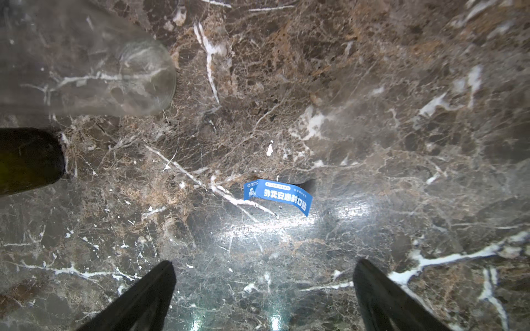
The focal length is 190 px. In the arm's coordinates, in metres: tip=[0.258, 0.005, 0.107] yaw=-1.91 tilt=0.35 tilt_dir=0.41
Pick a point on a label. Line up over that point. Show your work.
Label: at (277, 196)
Spot straight below the gripper: (288, 197)
Error right in the image ~ -0.012 m
Error up in the image ~ 0.000 m
Image right, in the arm's axes = (cos(yaw), sin(yaw)) = (cos(-1.91), sin(-1.91)) = (-0.333, -0.943)
Image up, in the arm's axes = (-sin(yaw), cos(yaw)) = (0.943, -0.333)
Move = error right * image right + error up * image up = -0.012 * (-0.333, -0.943) + 0.000 * (0.943, -0.333) = (0.004, 0.011) m
Goal = tip + move = (0.258, 0.005) + (0.004, 0.011) = (0.262, 0.016) m
Distance to move = sqrt(0.004**2 + 0.011**2) = 0.012 m
Already lined up (within 0.02 m)? 0.012 < 0.02, so yes
